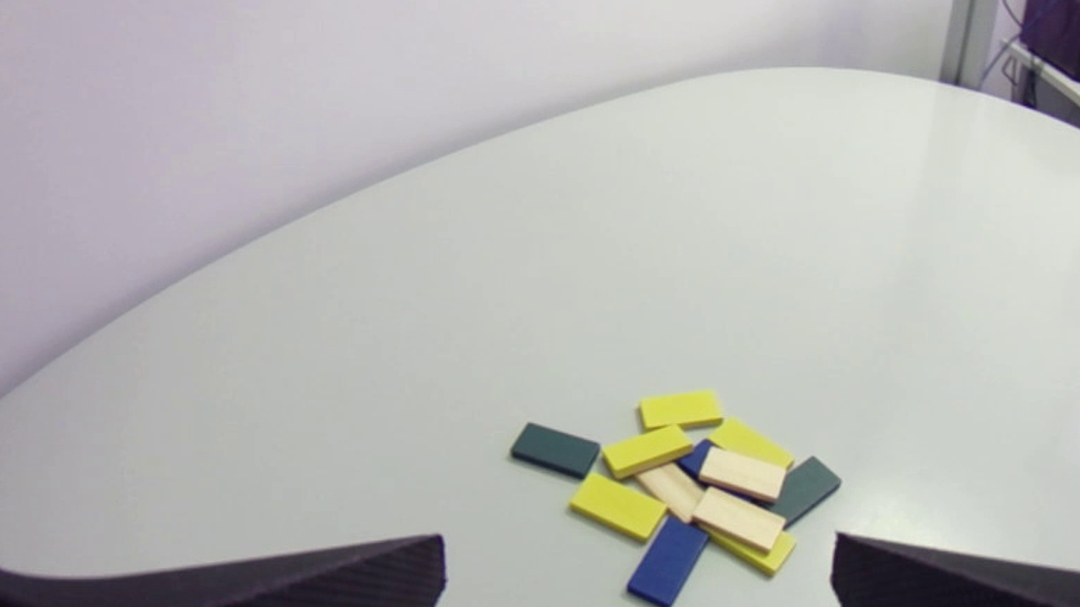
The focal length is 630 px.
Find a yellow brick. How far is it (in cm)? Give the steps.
Location: (608, 500)
Opposite edges: (577, 489), (659, 524)
Size in the image = sqrt((659 - 577)^2 + (524 - 489)^2) = 89 px
True size: about 4.3 cm
Depth = focal length * true size / size in the image = 630 * 4.3 / 89 = 30.4 cm
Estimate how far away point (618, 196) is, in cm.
51.4
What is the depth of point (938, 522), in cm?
28.8
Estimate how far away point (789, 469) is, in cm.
31.4
